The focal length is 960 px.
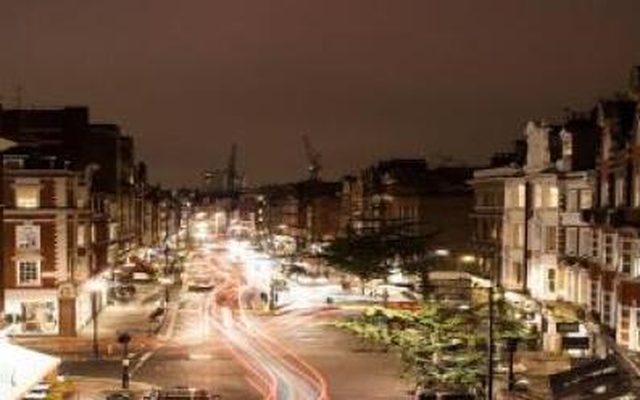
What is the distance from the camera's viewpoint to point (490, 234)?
8016cm

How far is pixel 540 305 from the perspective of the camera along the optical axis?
62.3 metres

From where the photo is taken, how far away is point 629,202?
39.3 meters

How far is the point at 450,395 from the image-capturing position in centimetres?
4058

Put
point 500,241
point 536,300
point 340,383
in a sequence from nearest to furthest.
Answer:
point 340,383, point 536,300, point 500,241

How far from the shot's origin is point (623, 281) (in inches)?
1470

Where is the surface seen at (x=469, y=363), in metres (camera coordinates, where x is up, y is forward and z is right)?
(-6.69, 39.46, 6.12)

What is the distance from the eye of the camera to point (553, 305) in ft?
194

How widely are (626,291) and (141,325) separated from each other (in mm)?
47632

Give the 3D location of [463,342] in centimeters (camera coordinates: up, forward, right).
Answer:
(-615, 4164, 617)

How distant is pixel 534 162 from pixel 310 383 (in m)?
25.6

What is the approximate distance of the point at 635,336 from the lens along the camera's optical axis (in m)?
35.6

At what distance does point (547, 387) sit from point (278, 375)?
14.6 meters

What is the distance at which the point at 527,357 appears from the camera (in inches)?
2333

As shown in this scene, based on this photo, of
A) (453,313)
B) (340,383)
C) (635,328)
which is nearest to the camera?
(635,328)

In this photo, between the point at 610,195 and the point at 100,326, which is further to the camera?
the point at 100,326

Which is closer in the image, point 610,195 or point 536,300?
point 610,195

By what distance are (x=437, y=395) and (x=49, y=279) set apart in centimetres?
3870

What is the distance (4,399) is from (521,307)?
37.6 m

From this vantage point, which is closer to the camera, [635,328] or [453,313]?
[635,328]

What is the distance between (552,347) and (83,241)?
35.1 m

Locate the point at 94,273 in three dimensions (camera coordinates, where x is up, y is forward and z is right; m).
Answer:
(-6.04, 78.70, -18.59)

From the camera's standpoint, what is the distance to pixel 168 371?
55.3 meters
